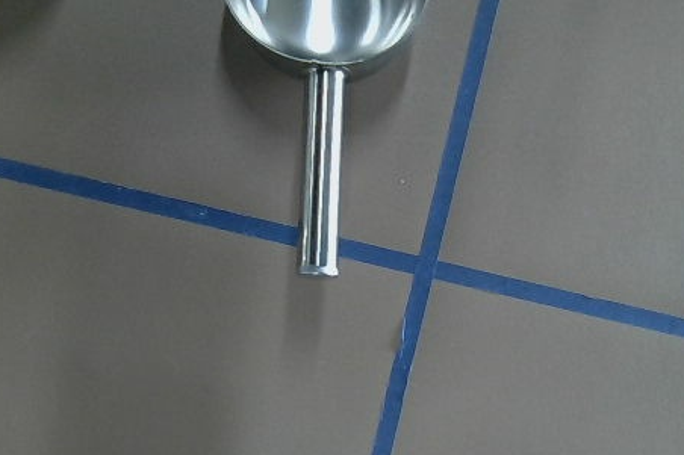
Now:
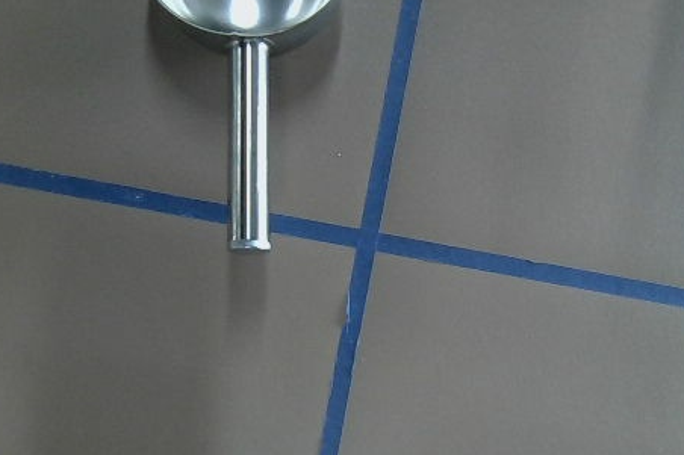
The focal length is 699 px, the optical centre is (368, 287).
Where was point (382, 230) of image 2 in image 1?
[440, 258]
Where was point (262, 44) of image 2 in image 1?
[339, 72]
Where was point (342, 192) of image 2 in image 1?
[403, 219]
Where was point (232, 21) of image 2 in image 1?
[308, 47]
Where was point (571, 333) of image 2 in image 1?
[622, 369]
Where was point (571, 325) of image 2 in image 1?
[622, 362]
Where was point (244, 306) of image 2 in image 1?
[300, 326]
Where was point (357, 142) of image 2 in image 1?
[421, 170]
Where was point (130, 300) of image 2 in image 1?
[189, 315]
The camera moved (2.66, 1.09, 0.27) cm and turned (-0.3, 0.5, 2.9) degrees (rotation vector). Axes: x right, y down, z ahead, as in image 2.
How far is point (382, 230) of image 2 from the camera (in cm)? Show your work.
In image 1: (440, 258)
Lens distortion: small
Corrected for the turn = (440, 258) rotated by (0.3, -0.5, -2.9) degrees = (432, 251)
Disparity in x = 432 − 382 = 50 px
Pixels from centre = 432 − 368 = 64 px
Depth = (focal length × move right − pixels from centre × move ahead) ÷ disparity = (699 × 2.66 − 64 × 0.27) ÷ 50 = (1859.34 − 17.28) ÷ 50 = 1842.06 ÷ 50 = 36.8 cm
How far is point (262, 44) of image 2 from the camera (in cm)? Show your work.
In image 1: (339, 72)
Lens distortion: small
Corrected for the turn = (339, 72) rotated by (0.3, -0.5, -2.9) degrees = (322, 70)
Disparity in x = 322 − 262 = 60 px
Pixels from centre = 322 − 368 = -46 px
Depth = (focal length × move right − pixels from centre × move ahead) ÷ disparity = (699 × 2.66 − (-46) × 0.27) ÷ 60 = (1859.34 − (-12.42)) ÷ 60 = 1871.76 ÷ 60 = 31.2 cm
